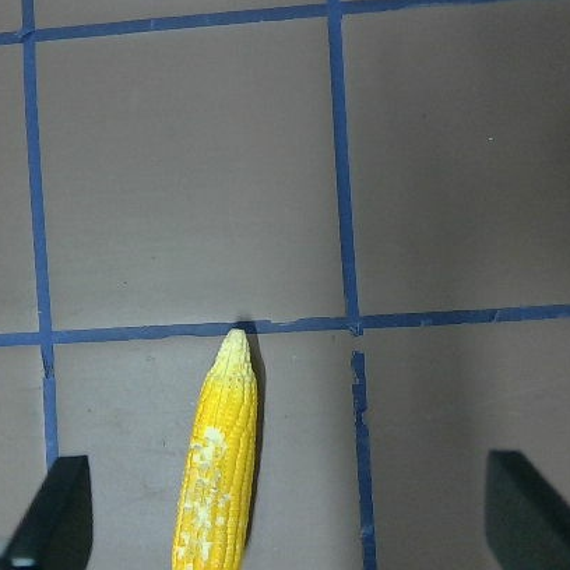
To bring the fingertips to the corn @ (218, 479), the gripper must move 2.3 cm to the left, 14.3 cm down and 27.9 cm forward.
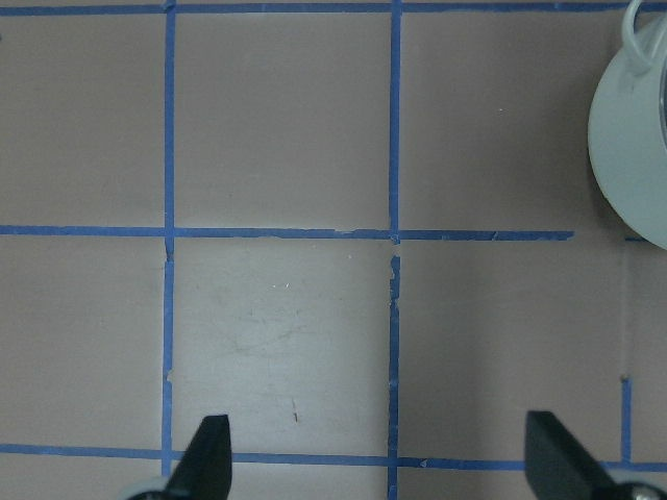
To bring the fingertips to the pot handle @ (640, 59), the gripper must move 24.4 cm to the right, 19.3 cm up and 26.5 cm forward.
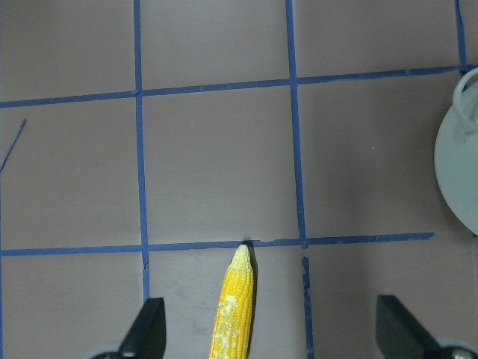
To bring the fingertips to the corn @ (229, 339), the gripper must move 2.8 cm to the left, 18.9 cm down and 28.9 cm forward.
